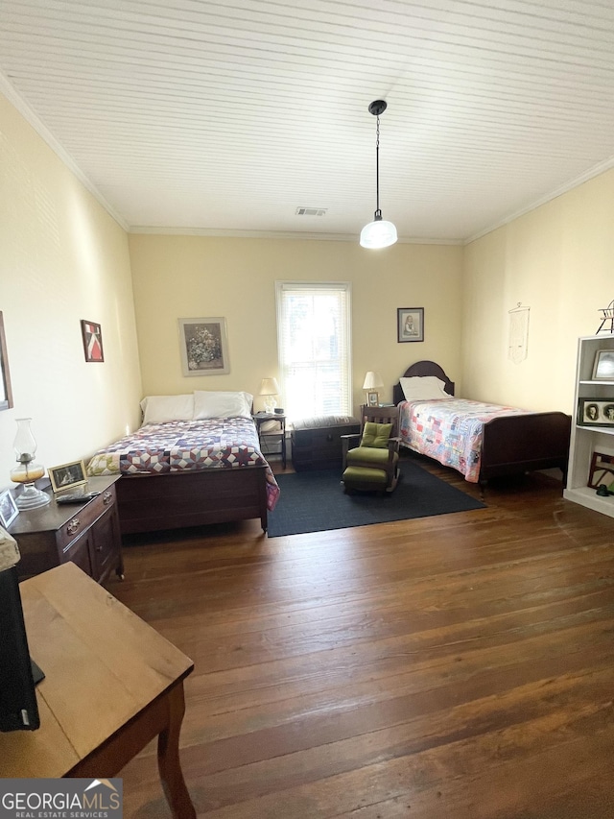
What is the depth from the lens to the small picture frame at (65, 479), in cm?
205.7
